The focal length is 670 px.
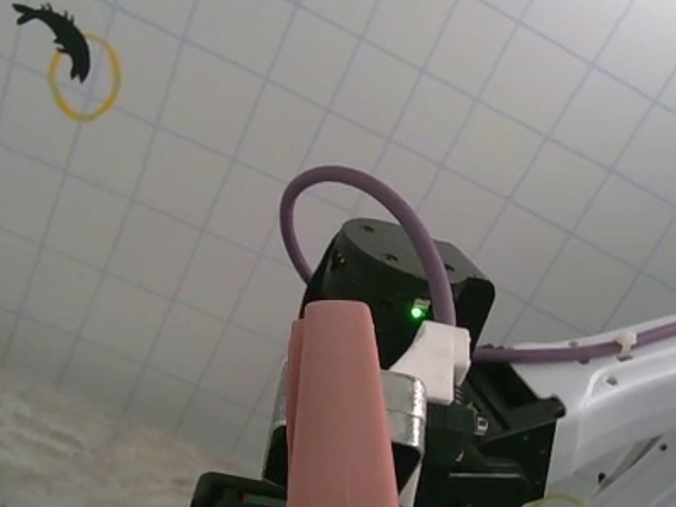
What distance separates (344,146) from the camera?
674 millimetres

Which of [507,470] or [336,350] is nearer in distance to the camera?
[336,350]

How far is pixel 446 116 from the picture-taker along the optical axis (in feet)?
2.192

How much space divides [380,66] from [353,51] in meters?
0.029

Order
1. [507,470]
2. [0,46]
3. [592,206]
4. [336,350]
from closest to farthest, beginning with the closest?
[336,350] < [507,470] < [0,46] < [592,206]

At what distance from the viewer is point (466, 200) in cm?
69.6

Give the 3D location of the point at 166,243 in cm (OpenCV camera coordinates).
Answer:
(-18.0, -1.0, 69.8)

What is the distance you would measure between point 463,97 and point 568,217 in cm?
17.1

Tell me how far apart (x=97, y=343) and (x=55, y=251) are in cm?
11.2

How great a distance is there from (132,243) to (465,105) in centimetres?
36.5

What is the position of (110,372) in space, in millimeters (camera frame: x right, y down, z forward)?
(-259, 135, 742)

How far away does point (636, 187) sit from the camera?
2.293 feet

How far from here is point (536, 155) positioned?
0.684m

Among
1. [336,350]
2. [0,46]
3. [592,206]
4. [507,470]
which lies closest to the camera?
[336,350]

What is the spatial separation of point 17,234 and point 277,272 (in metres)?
0.273

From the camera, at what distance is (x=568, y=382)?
1.118 ft

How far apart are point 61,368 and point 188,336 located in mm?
153

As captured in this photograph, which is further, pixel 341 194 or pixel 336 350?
pixel 341 194

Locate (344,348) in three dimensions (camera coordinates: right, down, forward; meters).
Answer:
(0.001, 0.014, 0.099)

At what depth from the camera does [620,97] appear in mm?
669

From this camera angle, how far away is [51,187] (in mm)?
674

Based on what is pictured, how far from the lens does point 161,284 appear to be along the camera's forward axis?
711 millimetres

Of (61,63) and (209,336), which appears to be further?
(209,336)
